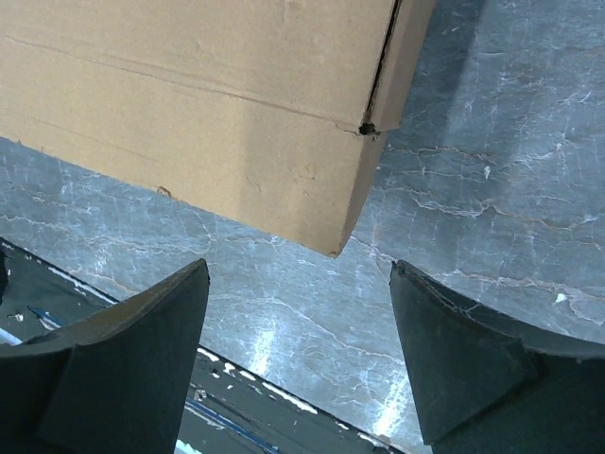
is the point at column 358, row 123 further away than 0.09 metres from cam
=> yep
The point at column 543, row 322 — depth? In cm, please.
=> around 20.4 centimetres
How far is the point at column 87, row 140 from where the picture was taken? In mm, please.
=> around 205 millimetres
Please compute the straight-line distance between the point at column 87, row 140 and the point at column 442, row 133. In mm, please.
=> around 196 millimetres
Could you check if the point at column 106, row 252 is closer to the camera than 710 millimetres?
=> yep
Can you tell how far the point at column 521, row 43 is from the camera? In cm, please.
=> around 17.4 centimetres
